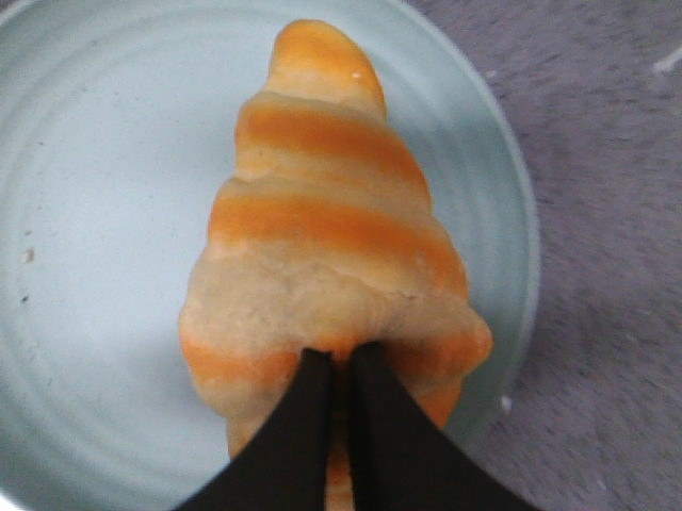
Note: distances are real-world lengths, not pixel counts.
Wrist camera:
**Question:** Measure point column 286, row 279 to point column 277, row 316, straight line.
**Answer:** 0.8 cm

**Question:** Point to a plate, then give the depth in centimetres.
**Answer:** column 97, row 213, 18.3 cm

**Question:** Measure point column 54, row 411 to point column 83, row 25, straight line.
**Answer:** 12.9 cm

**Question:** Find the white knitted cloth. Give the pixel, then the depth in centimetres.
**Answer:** not in view

